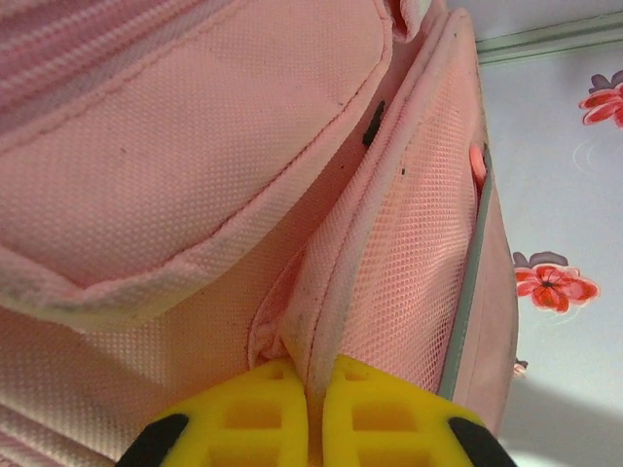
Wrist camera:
1. Is the surface at (57, 341) farther from the camera than the surface at (579, 302), or is it the other way around?
The surface at (579, 302).
2. What is the depth value of the surface at (564, 351)? A rough figure will do.
About 55 cm.
3. depth of the surface at (82, 170)
A rough figure will do.
About 6 cm.
4. Estimate depth: the surface at (19, 437). A rough figure will do.
About 6 cm.
5. From where this photo was taken, how far away is the surface at (284, 402)? A rough figure will do.
About 7 cm.
